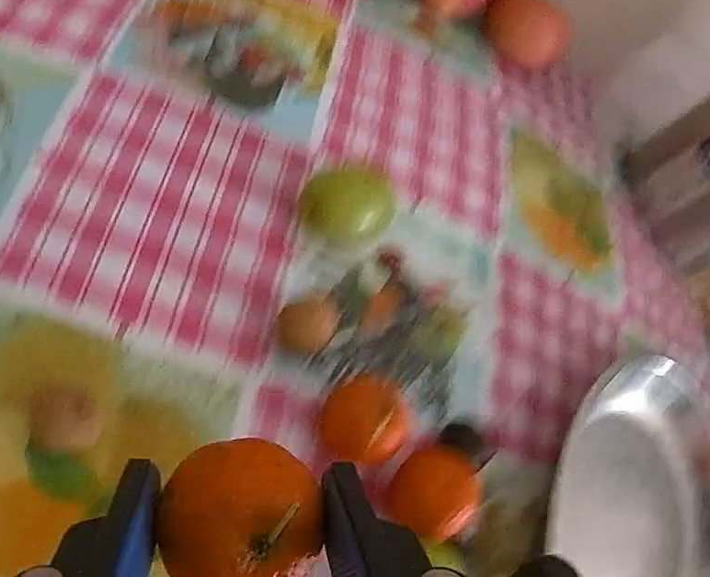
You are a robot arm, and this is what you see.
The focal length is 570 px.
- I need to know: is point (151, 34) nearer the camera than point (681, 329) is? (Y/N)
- Y.
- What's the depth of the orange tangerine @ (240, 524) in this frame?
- Looking through the camera, the orange tangerine @ (240, 524) is about 4.0 inches away.
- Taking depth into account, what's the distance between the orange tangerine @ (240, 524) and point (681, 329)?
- The orange tangerine @ (240, 524) and point (681, 329) sit about 17.7 inches from each other.
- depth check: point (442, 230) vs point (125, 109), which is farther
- Seen from the camera, of point (442, 230) and point (125, 109) the further one is point (442, 230).
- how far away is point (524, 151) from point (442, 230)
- The real-world distance between point (442, 230) and point (524, 151) is approximately 4.8 inches.
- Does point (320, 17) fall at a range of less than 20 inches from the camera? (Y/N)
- Y.
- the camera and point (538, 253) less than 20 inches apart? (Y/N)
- Y.
